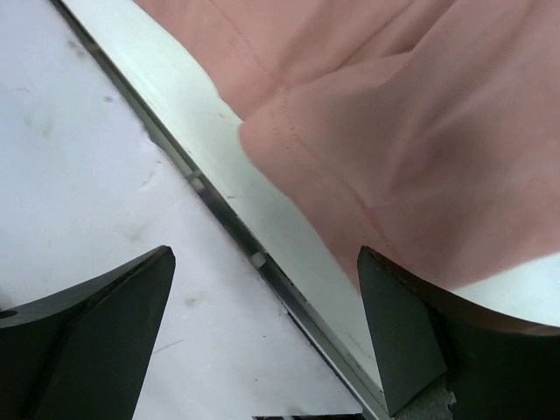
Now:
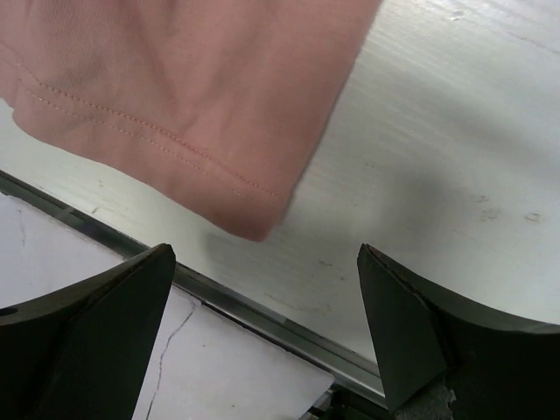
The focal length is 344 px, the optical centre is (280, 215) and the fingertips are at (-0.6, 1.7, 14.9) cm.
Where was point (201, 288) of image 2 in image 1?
[291, 298]
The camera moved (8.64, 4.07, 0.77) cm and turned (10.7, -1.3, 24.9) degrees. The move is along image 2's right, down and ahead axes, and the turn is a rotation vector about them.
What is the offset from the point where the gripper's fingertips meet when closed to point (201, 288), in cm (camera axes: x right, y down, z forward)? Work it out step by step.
Same point in image 1: (291, 298)
Lens distortion: small
Without the rotation = (291, 298) rotated by (-10.7, 1.3, -24.9) degrees = (350, 353)
Parallax in x = 350 - 201 = 149 px
Pixels from centre = 350 - 280 = 70 px
Depth = (focal length * move right - pixels from centre * move ahead) / parallax = (344 * 8.64 - 70 * 0.77) / 149 = (2972.16 - 53.9) / 149 = 2918.26 / 149 = 19.6 cm
Right of the camera = (x - centre x) * depth / focal length = (201 - 280) * 19.6 / 344 = -4.5 cm
Down from the camera = (y - centre y) * depth / focal length = (288 - 215) * 19.6 / 344 = 4.2 cm
From the fingertips = (right, down, depth) - fingertips = (-4.5, 4.2, 19.6) - (-0.6, 1.7, 14.9) = (-3.9, 2.5, 4.7) cm
Between the fingers? no
